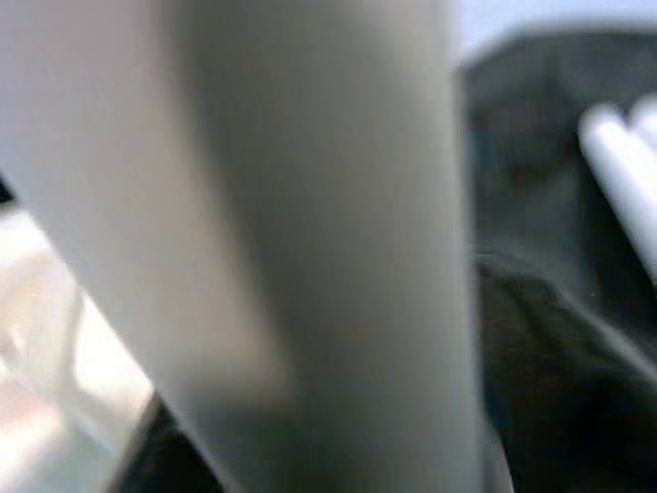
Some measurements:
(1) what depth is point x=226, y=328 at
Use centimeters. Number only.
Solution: 7.0
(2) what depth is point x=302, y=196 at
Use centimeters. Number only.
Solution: 7.8
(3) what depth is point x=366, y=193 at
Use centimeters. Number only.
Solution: 8.0
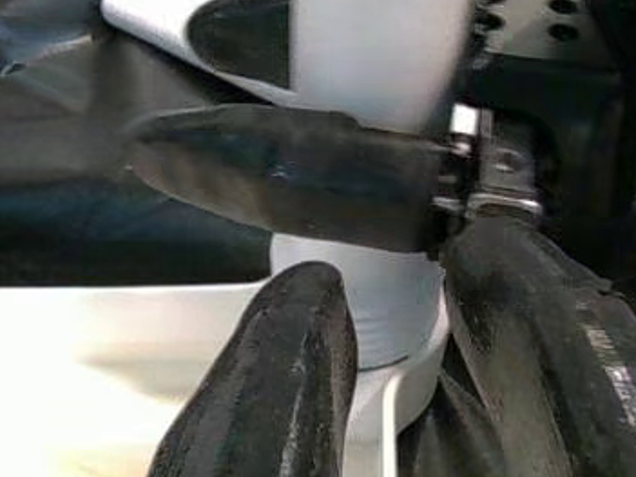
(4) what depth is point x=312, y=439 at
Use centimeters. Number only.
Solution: 6.8
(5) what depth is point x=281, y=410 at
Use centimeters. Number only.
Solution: 6.8
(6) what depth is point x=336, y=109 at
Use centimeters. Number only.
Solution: 15.1
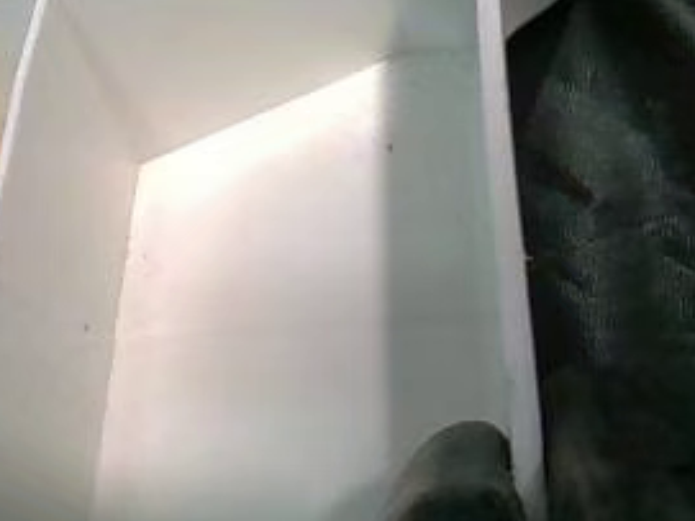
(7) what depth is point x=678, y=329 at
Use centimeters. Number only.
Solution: 13.5
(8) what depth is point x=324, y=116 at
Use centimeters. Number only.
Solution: 17.9
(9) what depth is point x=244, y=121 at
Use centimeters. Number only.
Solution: 18.4
